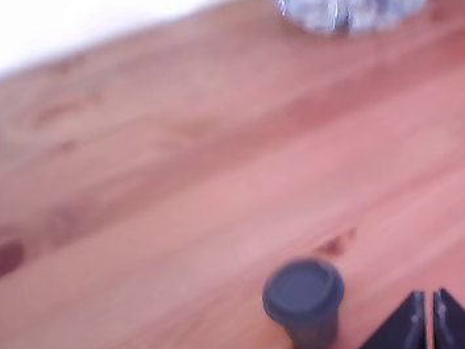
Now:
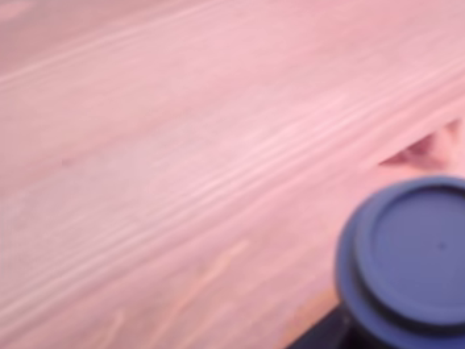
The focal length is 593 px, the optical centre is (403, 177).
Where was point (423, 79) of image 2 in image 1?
[341, 207]
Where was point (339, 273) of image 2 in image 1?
[263, 292]
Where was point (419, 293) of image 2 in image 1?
[289, 297]
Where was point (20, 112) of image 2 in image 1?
[142, 234]
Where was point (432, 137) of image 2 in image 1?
[339, 238]
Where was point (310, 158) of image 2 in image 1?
[277, 250]
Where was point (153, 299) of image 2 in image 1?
[199, 316]
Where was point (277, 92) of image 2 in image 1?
[265, 218]
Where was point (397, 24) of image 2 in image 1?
[333, 176]
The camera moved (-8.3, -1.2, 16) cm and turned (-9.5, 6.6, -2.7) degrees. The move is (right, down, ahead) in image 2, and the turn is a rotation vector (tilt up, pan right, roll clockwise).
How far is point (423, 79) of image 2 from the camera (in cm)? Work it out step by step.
Match in image 1: (341, 207)
Lens distortion: small
With the camera's turn undone = (341, 207) rotated by (9.5, -6.6, 2.7) degrees = (271, 103)
Disparity in x = 271 - 423 = -152 px
Pixels from centre = 271 - 403 = -132 px
Depth = (focal length · move right - pixels from centre · move ahead) / disparity = (593 · (-8.3) - (-132) · 16) / (-152) = (-4921.9 - (-2112)) / (-152) = -2809.9 / (-152) = 18.5 cm
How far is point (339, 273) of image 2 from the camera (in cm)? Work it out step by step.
Match in image 1: (263, 292)
Lens distortion: small
With the camera's turn undone = (263, 292) rotated by (9.5, -6.6, 2.7) degrees = (188, 186)
Disparity in x = 188 - 339 = -151 px
Pixels from centre = 188 - 403 = -215 px
Depth = (focal length · move right - pixels from centre · move ahead) / disparity = (593 · (-8.3) - (-215) · 16) / (-151) = (-4921.9 - (-3440)) / (-151) = -1481.9 / (-151) = 9.8 cm
